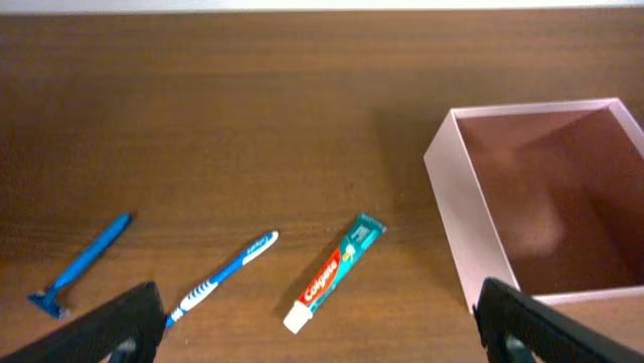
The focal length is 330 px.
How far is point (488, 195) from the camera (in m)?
0.395
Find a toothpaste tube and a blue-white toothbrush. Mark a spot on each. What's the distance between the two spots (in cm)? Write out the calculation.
Toothpaste tube: at (367, 228), depth ≈ 36.0 cm
Blue-white toothbrush: at (260, 246), depth ≈ 34.7 cm
Difference across the image ≈ 11.7 cm
Depth difference = 36.0 - 34.7 = 1.3 cm
Distance = sqrt(difference across the image^2 + depth difference^2) = sqrt(11.7^2 + 1.3^2) = 11.8 cm
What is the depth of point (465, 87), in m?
0.481
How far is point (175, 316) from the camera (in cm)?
31.5
